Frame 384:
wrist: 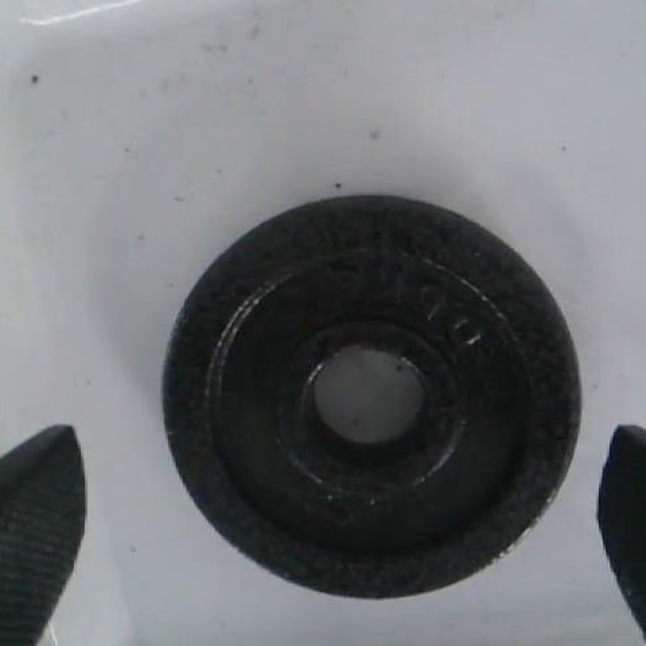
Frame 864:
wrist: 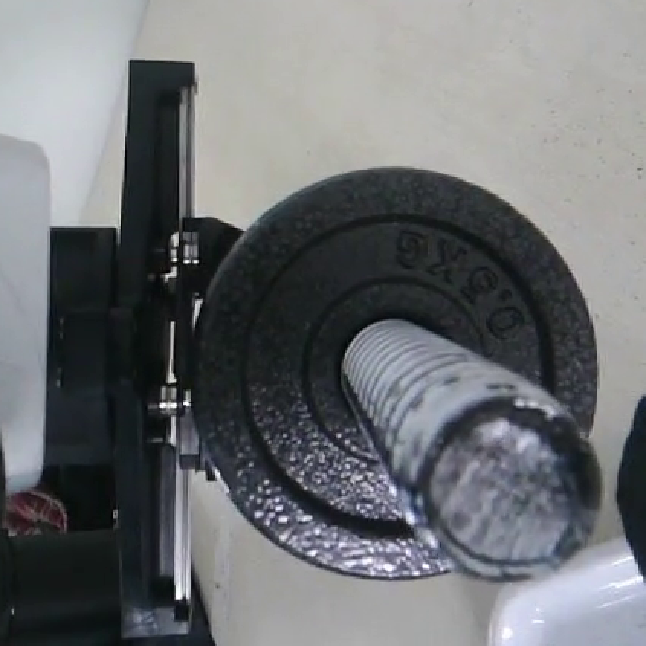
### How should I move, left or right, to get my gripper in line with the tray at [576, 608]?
Hmm, right.

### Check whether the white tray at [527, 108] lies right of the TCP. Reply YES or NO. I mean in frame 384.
YES

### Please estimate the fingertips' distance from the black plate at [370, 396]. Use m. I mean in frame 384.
Around 0.035 metres, I'd say.

